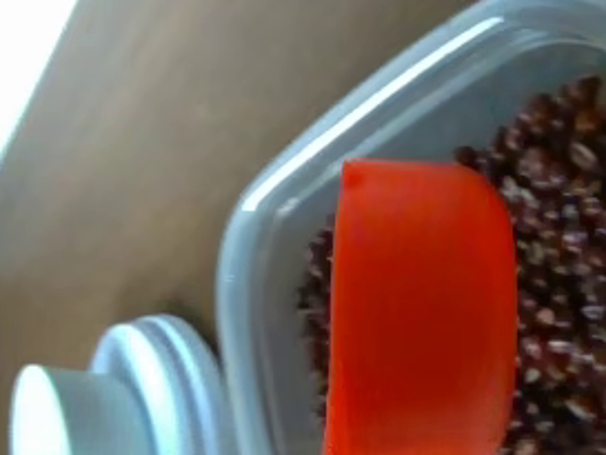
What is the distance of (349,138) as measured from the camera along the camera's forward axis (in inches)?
7.39

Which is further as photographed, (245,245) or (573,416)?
(245,245)

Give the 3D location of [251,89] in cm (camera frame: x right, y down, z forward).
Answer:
(-2.5, -6.9, 37.4)

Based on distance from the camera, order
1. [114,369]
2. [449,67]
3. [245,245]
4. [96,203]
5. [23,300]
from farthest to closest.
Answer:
[23,300], [96,203], [114,369], [245,245], [449,67]

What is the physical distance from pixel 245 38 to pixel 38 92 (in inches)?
16.24

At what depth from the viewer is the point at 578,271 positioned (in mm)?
158

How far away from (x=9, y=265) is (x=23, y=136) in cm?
15.2

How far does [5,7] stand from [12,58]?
2.88 inches

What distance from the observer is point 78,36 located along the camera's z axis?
61.5 cm

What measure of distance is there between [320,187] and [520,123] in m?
0.062

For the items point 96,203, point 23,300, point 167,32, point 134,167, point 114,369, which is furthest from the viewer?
point 23,300

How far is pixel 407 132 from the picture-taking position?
18.1 cm

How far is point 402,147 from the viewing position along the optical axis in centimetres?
18.7

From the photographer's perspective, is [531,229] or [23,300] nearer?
[531,229]

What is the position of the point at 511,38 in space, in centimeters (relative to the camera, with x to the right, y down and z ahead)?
(4.2, -3.7, 14.5)

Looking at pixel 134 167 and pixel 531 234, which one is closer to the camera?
pixel 531 234

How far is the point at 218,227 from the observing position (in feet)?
1.321

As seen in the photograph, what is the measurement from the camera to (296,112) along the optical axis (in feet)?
1.113

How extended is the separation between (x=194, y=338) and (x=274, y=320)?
167mm

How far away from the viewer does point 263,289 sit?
230 mm

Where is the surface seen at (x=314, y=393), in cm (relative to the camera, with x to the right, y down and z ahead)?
(0.4, 5.3, 22.7)

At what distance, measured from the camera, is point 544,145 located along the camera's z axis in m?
0.166
